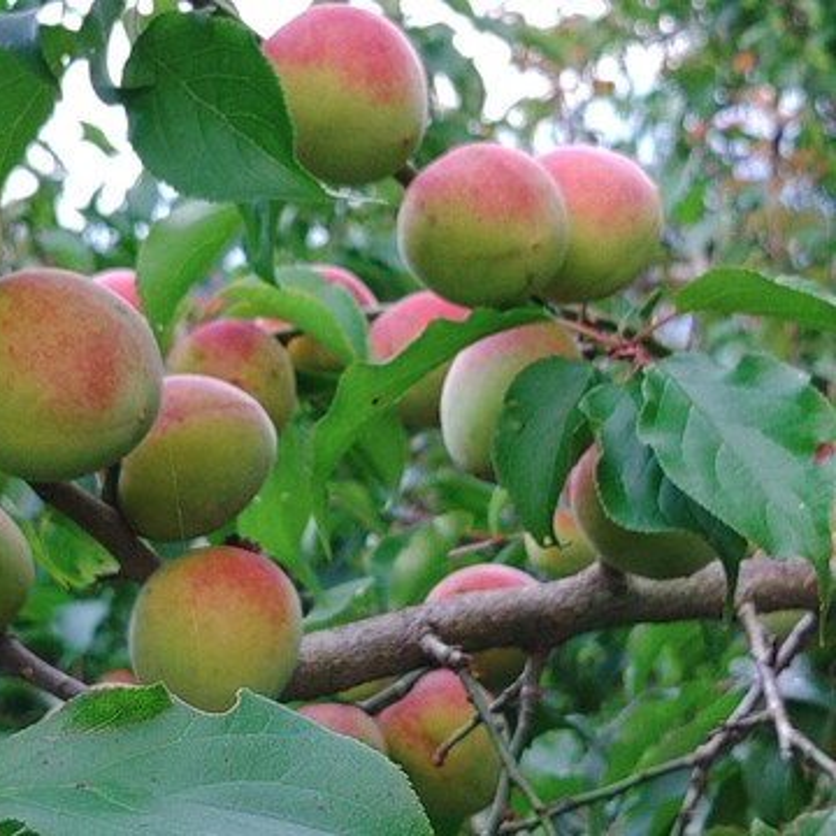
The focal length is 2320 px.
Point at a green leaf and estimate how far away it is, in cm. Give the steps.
Position in the image: (212, 112)
Endpoints: (147, 26), (277, 198)
Span in the image = sqrt((277 - 147)**2 + (198 - 26)**2) = 216 px
Actual span ~ 4.2 cm
Depth = focal length * actual span / span in the image = 2320 * 4.2 / 216 = 45.1 cm
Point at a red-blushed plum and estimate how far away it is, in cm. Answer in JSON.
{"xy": [54, 375], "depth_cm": 45.2}
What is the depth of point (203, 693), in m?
0.48
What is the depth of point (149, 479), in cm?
50.5
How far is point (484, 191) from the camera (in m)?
0.55
